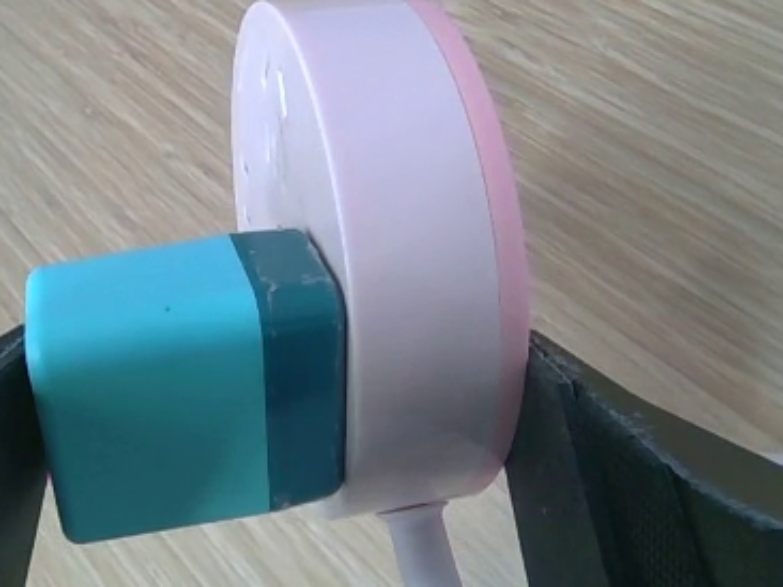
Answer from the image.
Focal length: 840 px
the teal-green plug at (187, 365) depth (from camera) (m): 0.115
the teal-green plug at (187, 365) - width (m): 0.043
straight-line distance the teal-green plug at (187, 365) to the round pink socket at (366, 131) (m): 0.042
